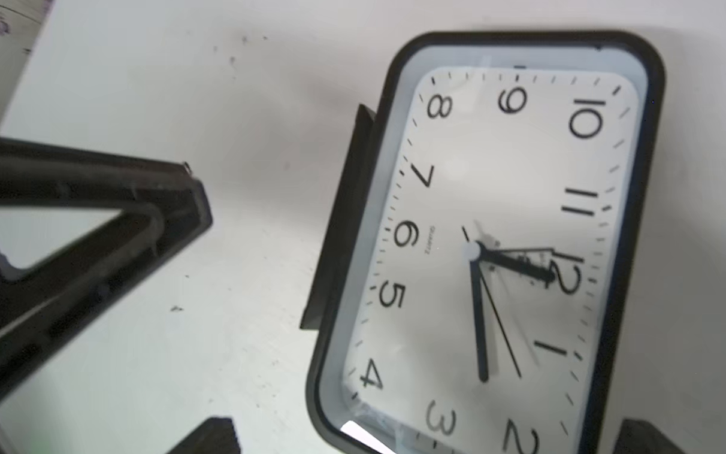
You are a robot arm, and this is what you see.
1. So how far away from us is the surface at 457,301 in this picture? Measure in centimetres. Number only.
14.0
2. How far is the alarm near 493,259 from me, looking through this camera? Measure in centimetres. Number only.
13.4
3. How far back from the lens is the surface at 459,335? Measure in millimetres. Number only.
137
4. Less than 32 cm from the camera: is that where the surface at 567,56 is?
Yes
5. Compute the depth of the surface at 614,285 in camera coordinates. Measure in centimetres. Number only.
10.8
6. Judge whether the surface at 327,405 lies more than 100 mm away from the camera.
Yes
